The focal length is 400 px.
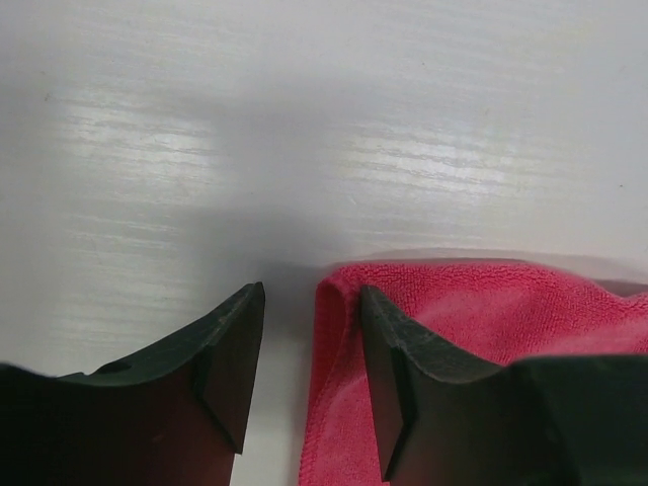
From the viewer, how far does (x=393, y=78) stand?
13.9 centimetres

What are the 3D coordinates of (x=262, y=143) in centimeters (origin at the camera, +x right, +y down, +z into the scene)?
(-2.2, -3.7, 13.8)

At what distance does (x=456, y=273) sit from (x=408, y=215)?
3.1 cm

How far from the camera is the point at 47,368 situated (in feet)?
0.47

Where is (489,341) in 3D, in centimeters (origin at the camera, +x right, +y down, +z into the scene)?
(7.0, 4.0, 17.0)

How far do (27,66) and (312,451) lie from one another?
0.567 ft

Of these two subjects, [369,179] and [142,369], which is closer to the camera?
[142,369]

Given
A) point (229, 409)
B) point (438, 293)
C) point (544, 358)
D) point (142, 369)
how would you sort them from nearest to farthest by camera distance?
1. point (544, 358)
2. point (142, 369)
3. point (229, 409)
4. point (438, 293)

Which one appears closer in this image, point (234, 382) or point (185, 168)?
point (234, 382)

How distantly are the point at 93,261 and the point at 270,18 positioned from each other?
0.10 m

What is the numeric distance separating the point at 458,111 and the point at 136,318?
0.14 metres

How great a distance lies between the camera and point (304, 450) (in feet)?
0.54

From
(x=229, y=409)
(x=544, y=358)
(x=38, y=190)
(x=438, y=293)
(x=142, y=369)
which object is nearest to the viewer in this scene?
(x=544, y=358)

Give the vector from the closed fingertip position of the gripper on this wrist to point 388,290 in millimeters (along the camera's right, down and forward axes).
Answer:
(30, 0, 6)

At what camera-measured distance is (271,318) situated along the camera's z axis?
0.15m

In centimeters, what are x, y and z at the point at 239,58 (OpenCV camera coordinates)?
(-2.9, -6.3, 13.0)

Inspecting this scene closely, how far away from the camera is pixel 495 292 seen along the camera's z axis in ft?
0.54

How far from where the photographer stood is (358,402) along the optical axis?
168 millimetres

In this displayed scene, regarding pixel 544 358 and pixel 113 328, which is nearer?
pixel 544 358

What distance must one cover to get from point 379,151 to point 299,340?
0.08 metres

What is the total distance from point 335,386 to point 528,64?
0.14 meters

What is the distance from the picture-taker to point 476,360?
0.252ft

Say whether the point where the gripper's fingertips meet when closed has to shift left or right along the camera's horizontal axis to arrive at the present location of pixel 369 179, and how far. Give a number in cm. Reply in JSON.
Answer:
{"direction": "right", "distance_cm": 2.1}

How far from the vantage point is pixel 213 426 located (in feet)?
0.29

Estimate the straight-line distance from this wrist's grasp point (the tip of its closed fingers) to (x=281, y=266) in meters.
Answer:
0.01

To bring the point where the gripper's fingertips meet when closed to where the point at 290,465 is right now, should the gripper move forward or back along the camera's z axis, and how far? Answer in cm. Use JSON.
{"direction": "forward", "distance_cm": 2.2}

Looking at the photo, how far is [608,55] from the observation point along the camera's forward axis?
0.492 feet
